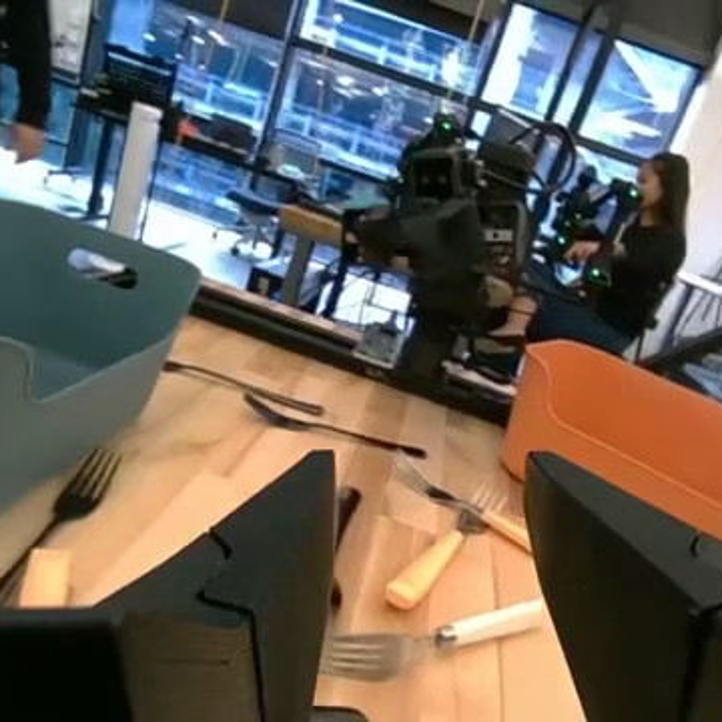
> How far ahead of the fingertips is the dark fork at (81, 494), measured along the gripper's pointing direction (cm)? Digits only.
23.2
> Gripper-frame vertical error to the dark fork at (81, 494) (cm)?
down by 14.3
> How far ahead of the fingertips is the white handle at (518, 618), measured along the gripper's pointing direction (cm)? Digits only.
21.7
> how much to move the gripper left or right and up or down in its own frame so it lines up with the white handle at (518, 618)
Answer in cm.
right by 7.7; down by 21.9
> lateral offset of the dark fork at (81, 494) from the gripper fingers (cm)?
left by 18.1
